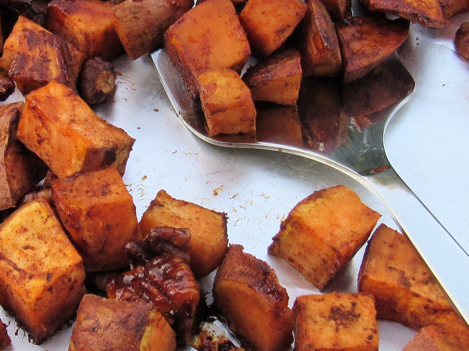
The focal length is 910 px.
1. how far apart the roasted sweet potato cube at pixel (x=36, y=269) and the browned potato skin at pixel (x=254, y=303)
Measure in inches. Roughly is fine.
2 inches.
2. I'd like the distance from the camera to the browned potato skin at pixel (x=254, y=303). Measure in inches. Roughly is fine.
8 inches.
3. Depth-wise, which is further back, pixel (x=329, y=340) or pixel (x=342, y=137)?
Pixel (x=342, y=137).
4. Along the viewing direction, how far away is the roasted sweet potato cube at pixel (x=36, y=269) (inches)? Roughly is fine.
8 inches.
5. Pixel (x=271, y=108) — depth (inches)? Roughly is fine.
10 inches.
6. Give the 3D distance separating pixel (x=342, y=137) and pixel (x=329, y=340). Measure in inches. Roughly is fine.
2 inches.
7. Find the real distance, not the image one, between pixel (x=271, y=108) and pixel (x=59, y=284). Measure in inches. Roughly is fine.
3 inches.
